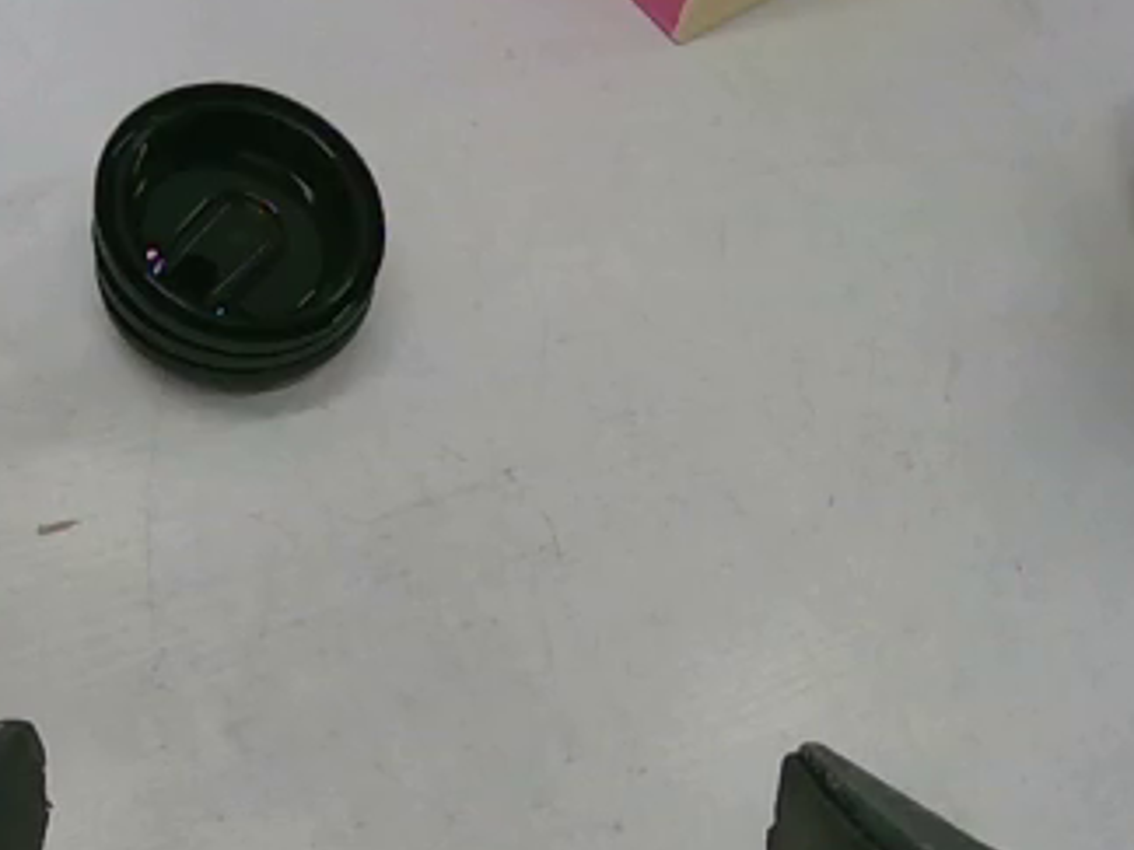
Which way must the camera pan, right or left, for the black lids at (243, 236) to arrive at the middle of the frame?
Left

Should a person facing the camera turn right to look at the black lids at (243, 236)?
Yes

